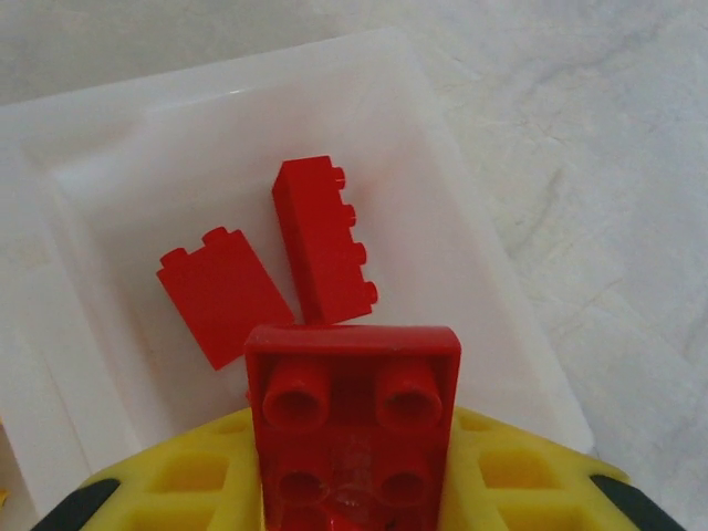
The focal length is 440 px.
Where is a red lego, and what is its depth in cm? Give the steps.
Location: (352, 403)
Endpoints: (254, 428), (449, 428)
Span in the image = 449 − 254 = 195 px
Physical span ≈ 3.1 cm
Distance from the camera = focal length × physical span / span in the image = 440 × 3.1 / 195 = 7.0 cm
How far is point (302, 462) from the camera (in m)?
0.07
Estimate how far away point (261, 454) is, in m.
0.07
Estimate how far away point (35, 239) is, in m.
0.10
